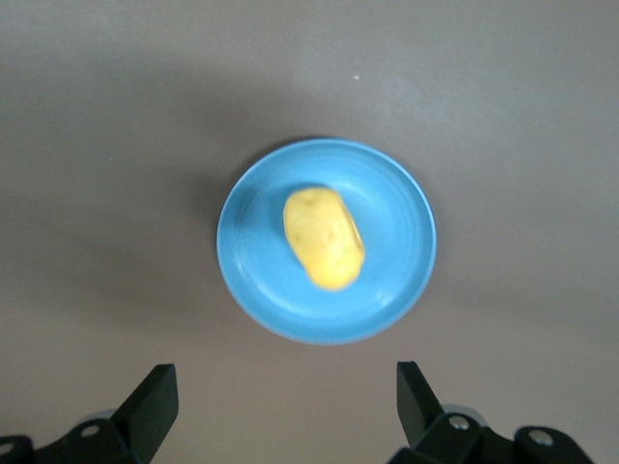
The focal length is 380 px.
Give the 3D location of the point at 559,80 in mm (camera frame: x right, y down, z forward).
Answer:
(203, -126, 304)

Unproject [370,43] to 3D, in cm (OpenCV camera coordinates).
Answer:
(4.8, -15.4, 30.1)

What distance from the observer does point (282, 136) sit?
0.328m

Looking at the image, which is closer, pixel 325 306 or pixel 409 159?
pixel 409 159

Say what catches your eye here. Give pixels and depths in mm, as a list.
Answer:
- potato [325,238]: 302 mm
- plate [397,223]: 340 mm

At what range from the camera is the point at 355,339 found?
1.295ft

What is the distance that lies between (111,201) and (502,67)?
36.6 cm

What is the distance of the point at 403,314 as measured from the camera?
1.254 ft

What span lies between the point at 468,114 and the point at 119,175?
0.316m

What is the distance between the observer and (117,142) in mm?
336

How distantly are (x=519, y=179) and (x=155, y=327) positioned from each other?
390mm

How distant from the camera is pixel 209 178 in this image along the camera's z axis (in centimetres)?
34.3

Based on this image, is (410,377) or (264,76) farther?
(264,76)

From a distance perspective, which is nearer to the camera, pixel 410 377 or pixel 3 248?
pixel 410 377

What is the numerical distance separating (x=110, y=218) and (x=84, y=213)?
2.6 cm

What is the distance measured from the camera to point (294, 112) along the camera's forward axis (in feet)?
1.052

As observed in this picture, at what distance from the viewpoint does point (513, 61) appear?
0.987ft

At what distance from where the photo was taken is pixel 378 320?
1.206 feet
